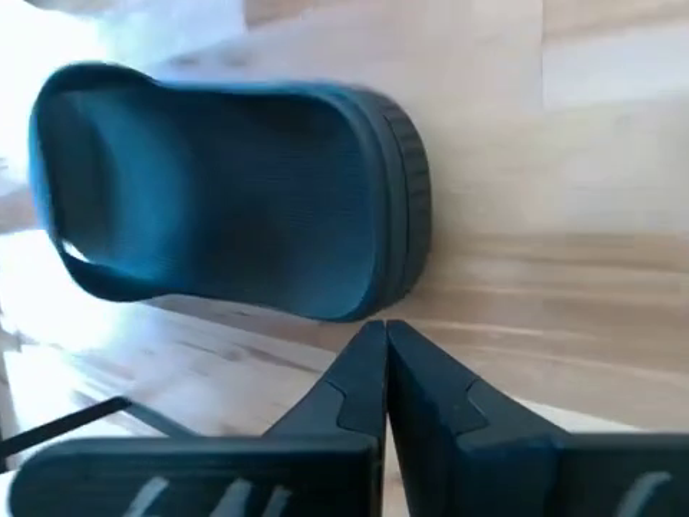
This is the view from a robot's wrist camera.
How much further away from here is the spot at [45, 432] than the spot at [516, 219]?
0.140 m

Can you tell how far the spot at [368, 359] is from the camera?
0.082 m

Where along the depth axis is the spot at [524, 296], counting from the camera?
0.142 m

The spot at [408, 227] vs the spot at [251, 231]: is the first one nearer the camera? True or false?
True

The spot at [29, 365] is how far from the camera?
0.433 m

